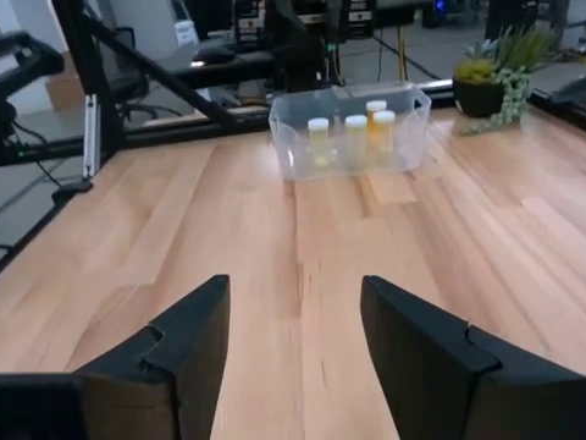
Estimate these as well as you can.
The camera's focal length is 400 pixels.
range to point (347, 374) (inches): 11
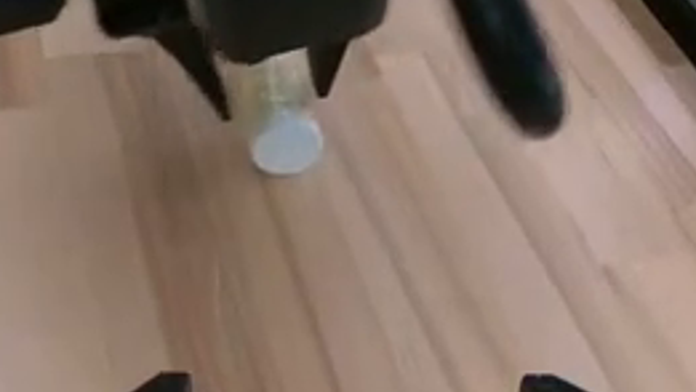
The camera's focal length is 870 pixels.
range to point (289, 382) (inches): 11
